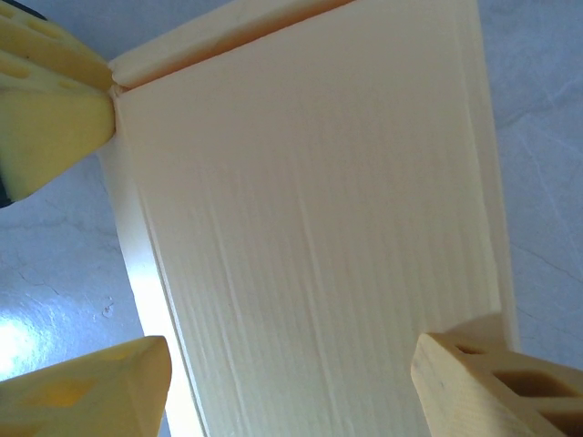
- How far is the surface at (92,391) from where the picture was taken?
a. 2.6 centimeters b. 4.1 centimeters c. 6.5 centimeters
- c
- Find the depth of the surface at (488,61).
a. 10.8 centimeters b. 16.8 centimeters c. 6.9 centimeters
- a
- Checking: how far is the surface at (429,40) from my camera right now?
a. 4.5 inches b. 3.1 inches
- b
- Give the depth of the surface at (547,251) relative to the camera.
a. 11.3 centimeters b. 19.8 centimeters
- a
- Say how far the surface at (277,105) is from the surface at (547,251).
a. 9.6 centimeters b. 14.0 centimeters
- a
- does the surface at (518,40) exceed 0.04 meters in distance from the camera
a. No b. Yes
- b
